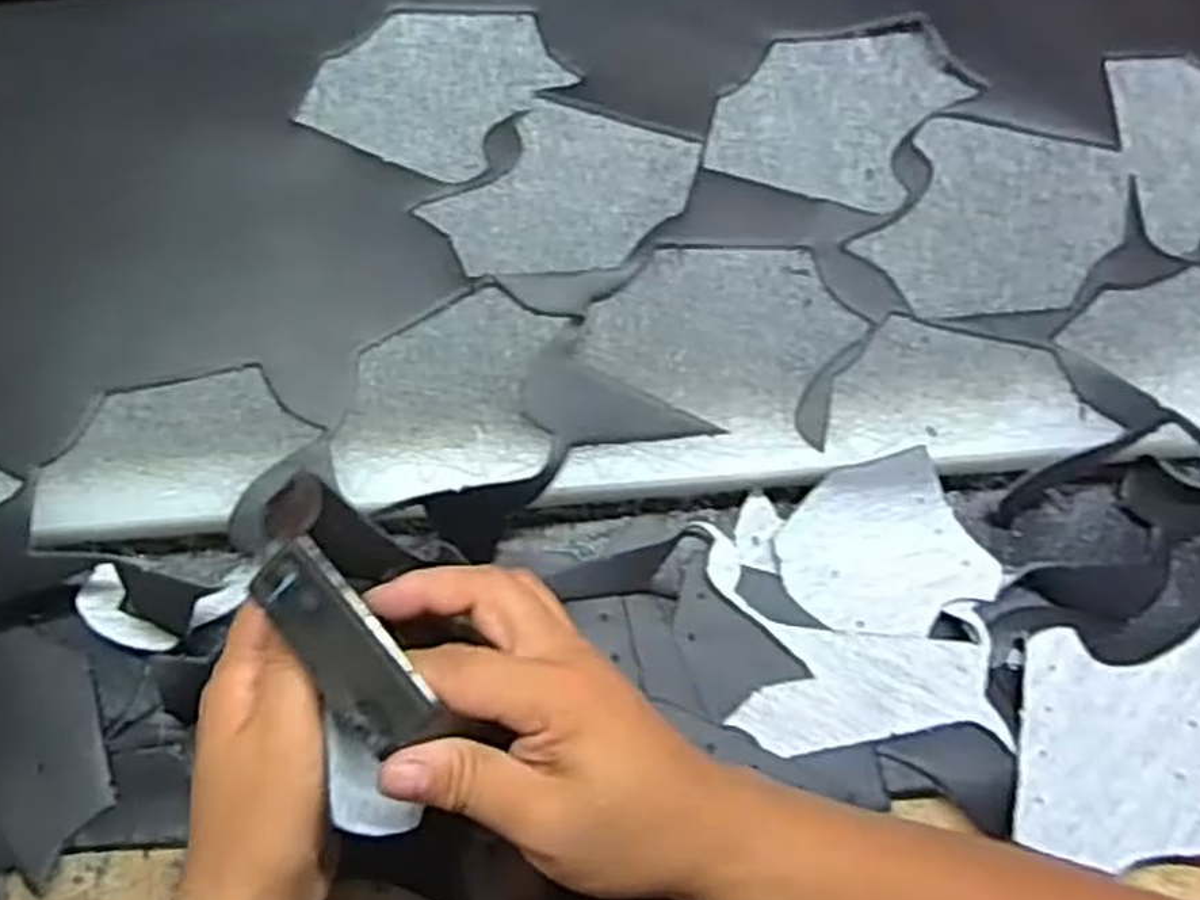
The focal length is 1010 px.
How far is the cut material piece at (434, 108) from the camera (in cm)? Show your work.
Endpoints: (310, 83), (573, 83)
Real size: about 14.0 cm
Size in pixels = 573 - 310 = 263 px
Depth = focal length * real size / size in pixels = 1010 * 14.0 / 263 = 53.8 cm
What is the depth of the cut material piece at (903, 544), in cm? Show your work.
Endpoints: (826, 476), (930, 634)
Real size: about 9.0 cm
Size in pixels = sqrt((930 - 826)^2 + (634 - 476)^2) = 189 px
Depth = focal length * real size / size in pixels = 1010 * 9.0 / 189 = 48.1 cm
